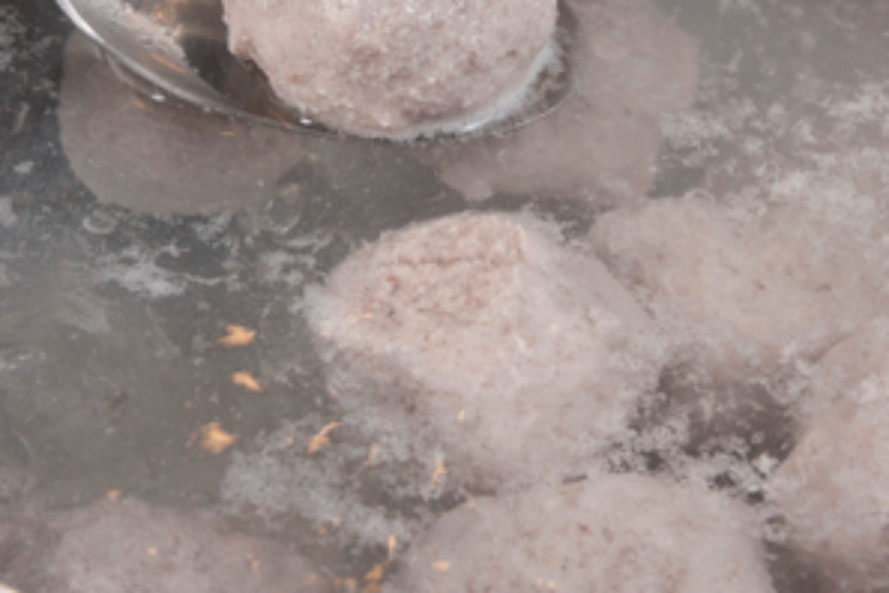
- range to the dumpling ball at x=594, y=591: 293 millimeters
